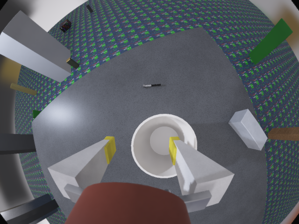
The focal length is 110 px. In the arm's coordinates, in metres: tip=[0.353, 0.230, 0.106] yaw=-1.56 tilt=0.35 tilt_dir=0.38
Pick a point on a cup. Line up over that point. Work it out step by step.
Cup: at (157, 144)
Spot straight below the gripper: (150, 137)
Gap right in the picture ≈ 0.012 m
Gap up in the picture ≈ -0.013 m
Picture right, in the arm's axes = (cos(yaw), sin(yaw)) = (cos(-1.56), sin(-1.56)) = (0.011, -1.000)
Picture up, in the arm's axes = (-sin(yaw), cos(yaw)) = (1.000, 0.011)
Move = gap right × picture right + gap up × picture up = 0.012 × (0.011, -1.000) + (-0.013) × (1.000, 0.011) = (-0.013, -0.012) m
Target = tip + move = (0.353, 0.230) + (-0.013, -0.012) = (0.340, 0.218) m
Distance to move = √((-0.013)² + (-0.012)²) = 0.018 m
Lined up to begin with (within 0.02 m)? 0.018 < 0.02, so yes
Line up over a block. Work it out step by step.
Block: at (248, 129)
Spot straight below the gripper: (150, 137)
Gap right in the picture ≈ 0.189 m
Gap up in the picture ≈ 0.008 m
Picture right, in the arm's axes = (cos(yaw), sin(yaw)) = (cos(-1.56), sin(-1.56)) = (0.011, -1.000)
Picture up, in the arm's axes = (-sin(yaw), cos(yaw)) = (1.000, 0.011)
Move = gap right × picture right + gap up × picture up = 0.189 × (0.011, -1.000) + 0.008 × (1.000, 0.011) = (0.010, -0.189) m
Target = tip + move = (0.353, 0.230) + (0.010, -0.189) = (0.363, 0.041) m
Distance to move = √(0.010² + (-0.189)²) = 0.189 m
Lined up to begin with (within 0.02 m)? 0.189 ≥ 0.02, so no
